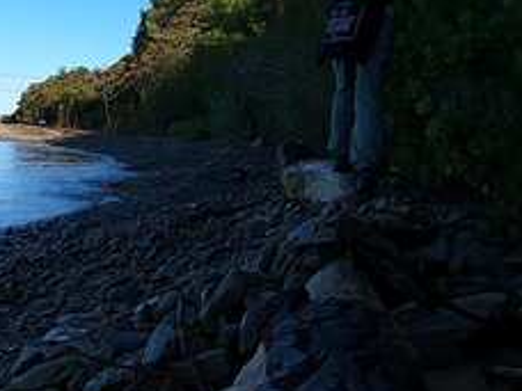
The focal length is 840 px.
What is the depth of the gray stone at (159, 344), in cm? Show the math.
Opposite edges: (172, 317), (149, 366)
True size ≈ 24.5 cm
Size in pixels = √((172 - 149)² + (366 - 317)²) = 54 px
Depth = focal length × true size / size in pixels = 840 × 24.5 / 54 = 381.1 cm
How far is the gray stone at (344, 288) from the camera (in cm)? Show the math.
Opposite edges: (304, 287), (378, 295)
True size ≈ 30.7 cm
Size in pixels = √((378 - 304)² + (295 - 287)²) = 74 px
Depth = focal length × true size / size in pixels = 840 × 30.7 / 74 = 348.5 cm
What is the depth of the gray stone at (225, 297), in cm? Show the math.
Opposite edges: (247, 273), (209, 318)
True size ≈ 27.9 cm
Size in pixels = √((247 - 209)² + (318 - 273)²) = 59 px
Depth = focal length × true size / size in pixels = 840 × 27.9 / 59 = 397.2 cm
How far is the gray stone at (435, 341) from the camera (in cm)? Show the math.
Opposite edges: (396, 325), (484, 325)
True size ≈ 30.2 cm
Size in pixels = 484 - 396 = 88 px
Depth = focal length × true size / size in pixels = 840 × 30.2 / 88 = 288.3 cm
